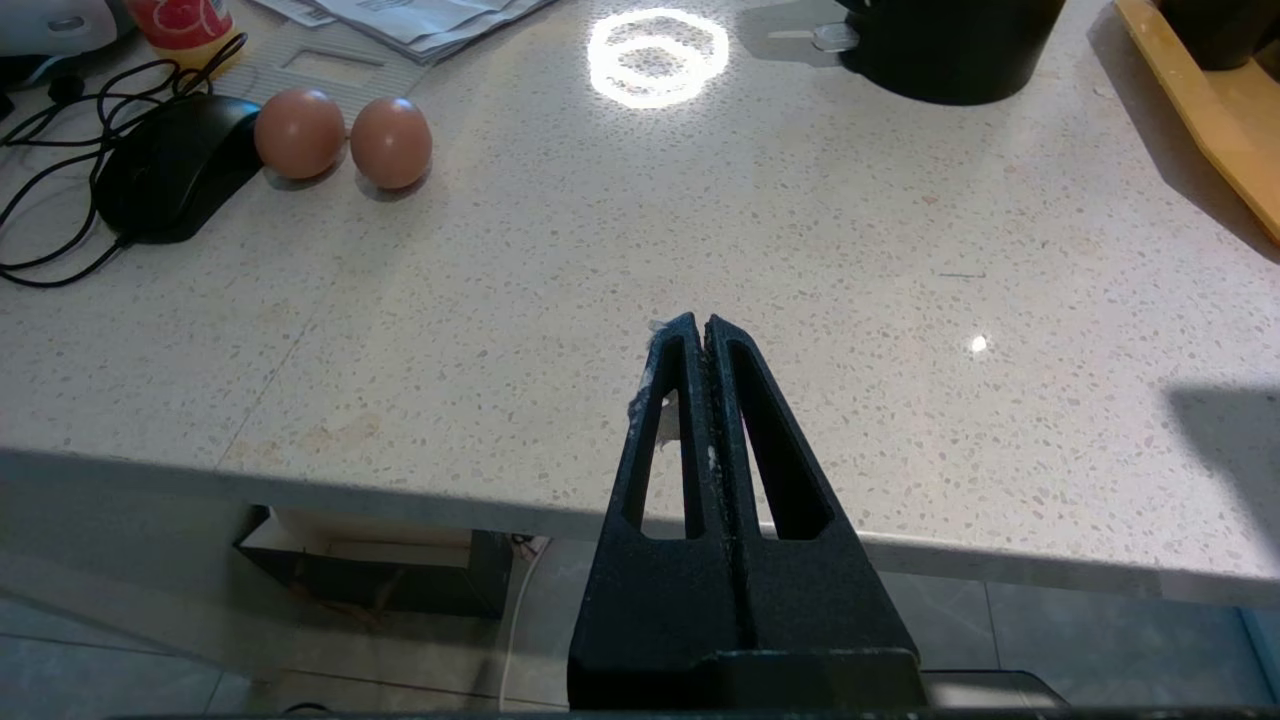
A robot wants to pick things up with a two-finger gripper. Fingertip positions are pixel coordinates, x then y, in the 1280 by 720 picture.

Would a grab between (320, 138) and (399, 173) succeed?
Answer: No

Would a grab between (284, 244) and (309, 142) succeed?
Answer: No

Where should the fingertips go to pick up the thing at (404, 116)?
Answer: [[341, 153], [458, 172]]

